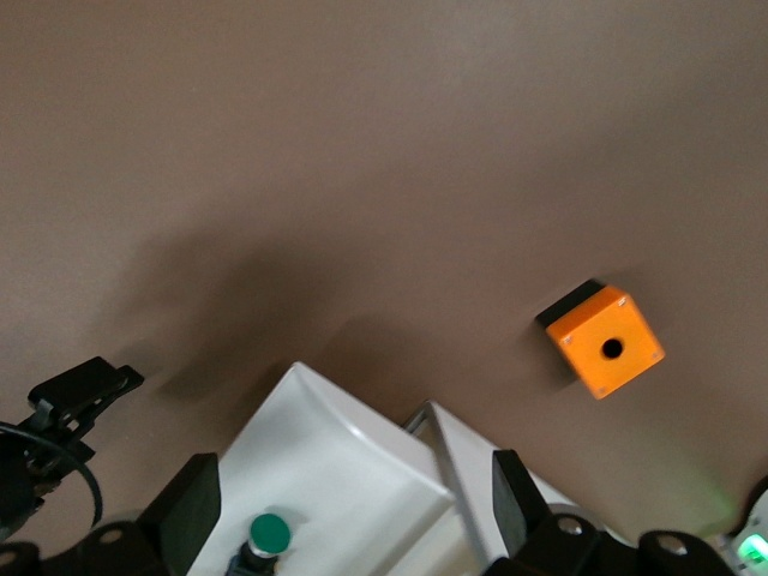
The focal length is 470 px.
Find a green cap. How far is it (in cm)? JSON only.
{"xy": [270, 533], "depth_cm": 40.8}
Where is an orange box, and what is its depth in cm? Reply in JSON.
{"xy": [595, 324], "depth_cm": 41.5}
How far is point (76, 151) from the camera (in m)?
0.409
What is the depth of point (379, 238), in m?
0.447
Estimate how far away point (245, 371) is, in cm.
47.6
